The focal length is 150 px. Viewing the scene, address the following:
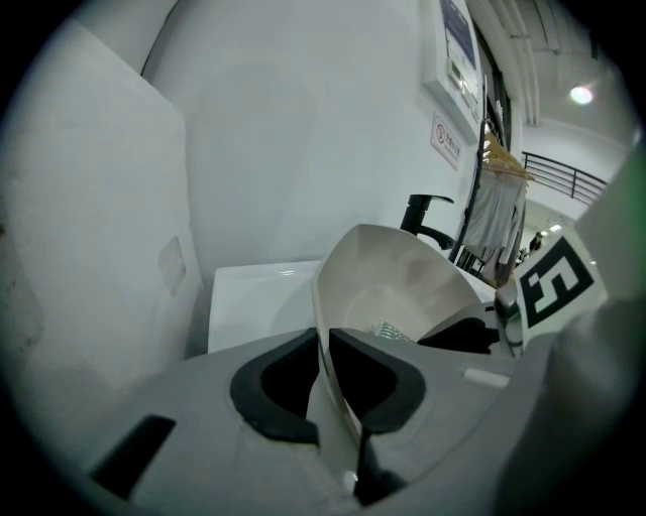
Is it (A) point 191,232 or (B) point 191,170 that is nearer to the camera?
(B) point 191,170

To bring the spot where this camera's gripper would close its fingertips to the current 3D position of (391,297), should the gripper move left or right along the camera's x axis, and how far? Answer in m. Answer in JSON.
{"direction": "right", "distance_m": 0.106}

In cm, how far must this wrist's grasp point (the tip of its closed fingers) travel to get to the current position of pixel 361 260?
12.4

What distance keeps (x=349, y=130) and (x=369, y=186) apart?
126 mm

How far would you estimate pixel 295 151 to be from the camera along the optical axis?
0.222 metres

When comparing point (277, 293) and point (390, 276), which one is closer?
point (277, 293)

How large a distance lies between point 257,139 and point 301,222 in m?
0.157

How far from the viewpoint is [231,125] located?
162mm

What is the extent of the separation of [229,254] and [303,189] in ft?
0.565

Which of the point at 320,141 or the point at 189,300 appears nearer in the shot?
the point at 189,300

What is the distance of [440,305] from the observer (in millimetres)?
221

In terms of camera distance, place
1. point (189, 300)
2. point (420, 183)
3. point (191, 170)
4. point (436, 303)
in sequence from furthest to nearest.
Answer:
point (420, 183), point (436, 303), point (189, 300), point (191, 170)

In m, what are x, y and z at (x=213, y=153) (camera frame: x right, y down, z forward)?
(-0.158, -0.146, 0.169)

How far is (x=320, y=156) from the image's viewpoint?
0.799ft

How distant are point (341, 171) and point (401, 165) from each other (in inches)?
7.25

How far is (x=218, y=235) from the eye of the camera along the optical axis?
8.72 inches

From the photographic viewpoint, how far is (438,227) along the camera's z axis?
1.696 ft

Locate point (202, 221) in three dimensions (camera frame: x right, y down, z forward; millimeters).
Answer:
(-188, -52, 200)

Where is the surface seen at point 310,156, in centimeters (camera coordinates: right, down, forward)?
(-2.1, -16.9, 23.6)

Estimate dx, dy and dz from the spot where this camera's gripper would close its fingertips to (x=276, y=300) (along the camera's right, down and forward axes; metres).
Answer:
(-0.075, 0.014, 0.101)

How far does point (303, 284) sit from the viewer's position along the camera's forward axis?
24.8 centimetres

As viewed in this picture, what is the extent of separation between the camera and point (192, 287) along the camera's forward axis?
0.646ft

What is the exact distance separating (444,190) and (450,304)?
473 mm

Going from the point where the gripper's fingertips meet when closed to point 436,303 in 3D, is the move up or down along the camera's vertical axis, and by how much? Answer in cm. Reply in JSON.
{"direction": "down", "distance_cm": 3.4}

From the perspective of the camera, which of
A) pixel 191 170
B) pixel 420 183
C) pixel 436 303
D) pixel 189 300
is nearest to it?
pixel 191 170

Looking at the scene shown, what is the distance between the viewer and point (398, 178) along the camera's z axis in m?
0.342

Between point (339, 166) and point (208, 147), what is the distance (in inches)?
8.78
